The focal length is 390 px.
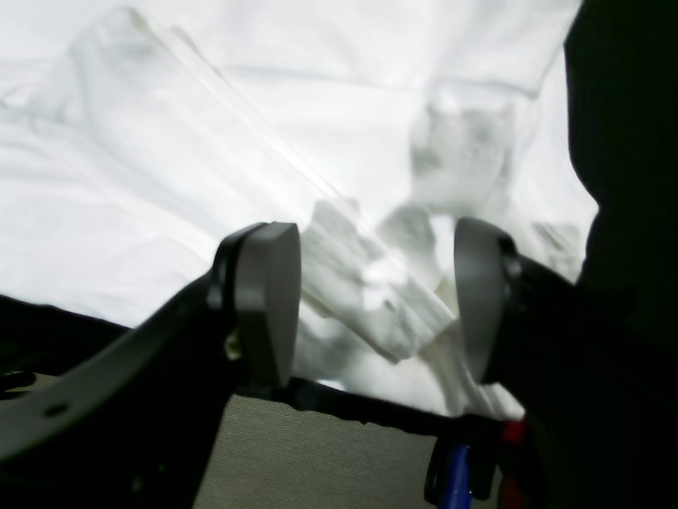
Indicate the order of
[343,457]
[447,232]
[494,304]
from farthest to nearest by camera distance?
1. [343,457]
2. [447,232]
3. [494,304]

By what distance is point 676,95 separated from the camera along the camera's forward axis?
0.551ft

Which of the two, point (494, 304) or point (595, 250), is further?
point (595, 250)

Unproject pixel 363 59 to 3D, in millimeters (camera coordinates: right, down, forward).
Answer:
(11, -87, 173)

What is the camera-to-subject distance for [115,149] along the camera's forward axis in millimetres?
180

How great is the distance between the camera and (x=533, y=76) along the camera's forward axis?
0.549 feet

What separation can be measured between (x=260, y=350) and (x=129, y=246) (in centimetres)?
13.0

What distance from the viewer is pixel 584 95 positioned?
170 mm

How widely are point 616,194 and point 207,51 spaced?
200mm

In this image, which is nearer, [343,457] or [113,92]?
[113,92]

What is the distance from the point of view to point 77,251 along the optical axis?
18.8 centimetres

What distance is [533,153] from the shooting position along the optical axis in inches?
6.78

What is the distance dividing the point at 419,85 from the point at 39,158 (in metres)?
0.173

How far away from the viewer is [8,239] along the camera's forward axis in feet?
0.622

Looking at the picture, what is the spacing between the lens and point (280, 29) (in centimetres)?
17.3

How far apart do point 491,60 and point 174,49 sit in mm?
139

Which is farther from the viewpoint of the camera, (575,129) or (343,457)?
(343,457)

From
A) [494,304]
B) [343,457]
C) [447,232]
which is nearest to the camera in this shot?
[494,304]

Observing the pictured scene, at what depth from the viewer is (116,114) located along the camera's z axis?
178 mm

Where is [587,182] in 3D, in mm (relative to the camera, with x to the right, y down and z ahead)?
(119, -34, 174)

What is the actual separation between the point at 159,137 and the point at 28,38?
0.070m

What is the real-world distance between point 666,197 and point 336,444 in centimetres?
83.1

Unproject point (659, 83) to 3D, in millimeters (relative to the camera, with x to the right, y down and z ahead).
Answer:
(150, -80, 168)
